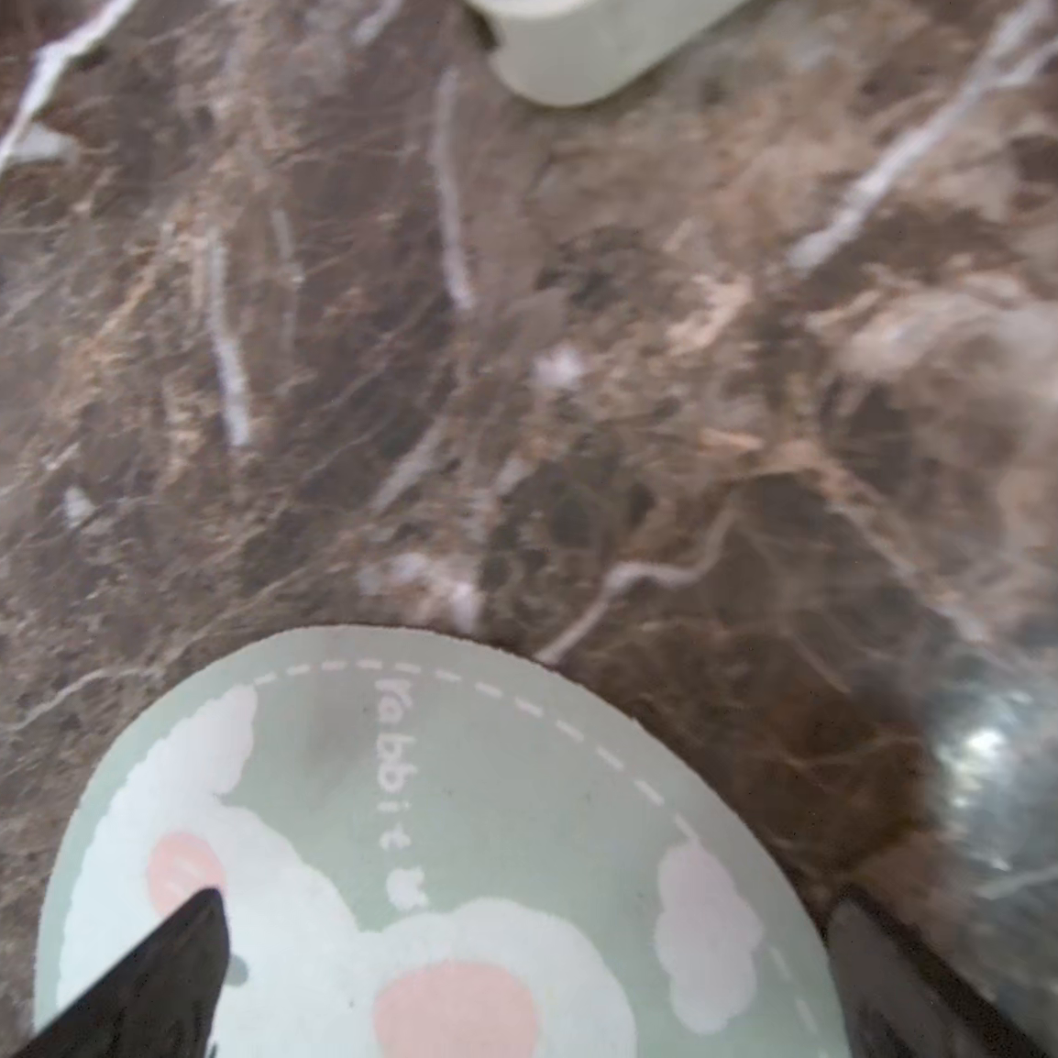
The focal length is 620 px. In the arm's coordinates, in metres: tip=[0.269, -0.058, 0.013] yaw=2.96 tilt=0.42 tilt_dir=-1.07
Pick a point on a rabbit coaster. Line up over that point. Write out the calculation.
Rabbit coaster: pixel (411, 816)
Where the gripper would land: (538, 827)
Gap right in the image ≈ -0.023 m
Gap up in the image ≈ -0.002 m
Image right, in the arm's axes = (cos(yaw), sin(yaw)) = (cos(2.96), sin(2.96)) = (-0.984, 0.181)
Image up, in the arm's axes = (-sin(yaw), cos(yaw)) = (-0.181, -0.984)
Move = gap right × image right + gap up × image up = -0.023 × (-0.984, 0.181) + (-0.002) × (-0.181, -0.984) = (0.023, -0.002) m
Target = tip + move = (0.269, -0.058) + (0.023, -0.002) = (0.292, -0.060) m
Length of the move = √(0.023² + (-0.002)²) = 0.023 m
Already lined up (within 0.02 m)? 0.023 ≥ 0.02, so no
